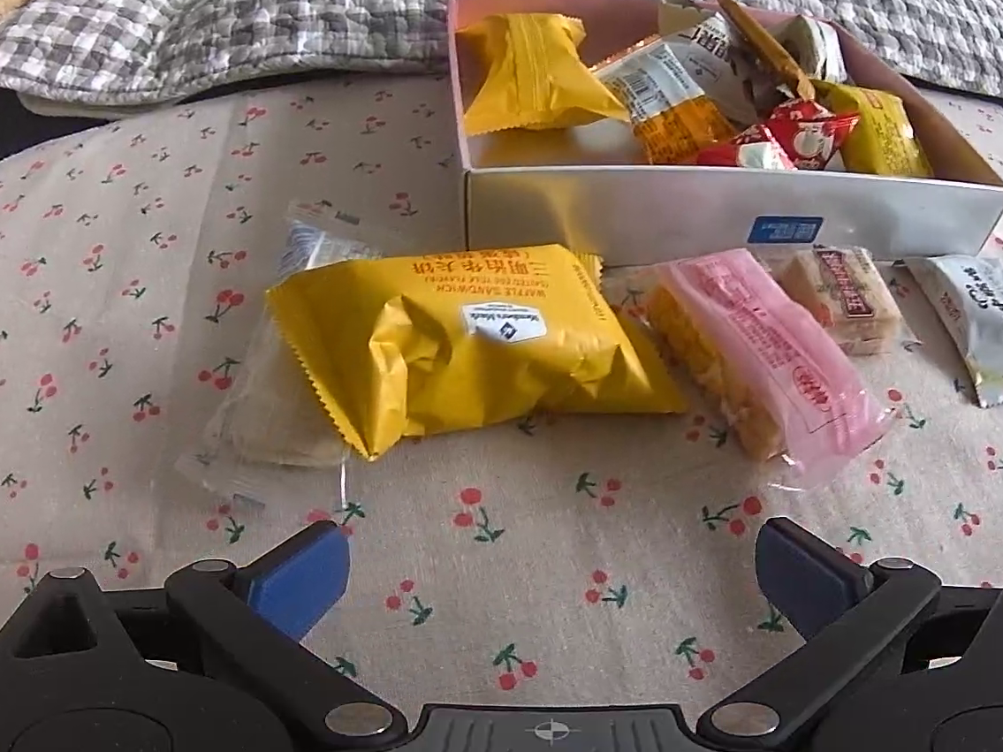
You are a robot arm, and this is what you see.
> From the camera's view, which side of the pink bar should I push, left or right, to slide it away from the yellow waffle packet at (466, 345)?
Left
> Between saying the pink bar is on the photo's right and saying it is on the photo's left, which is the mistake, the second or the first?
The second
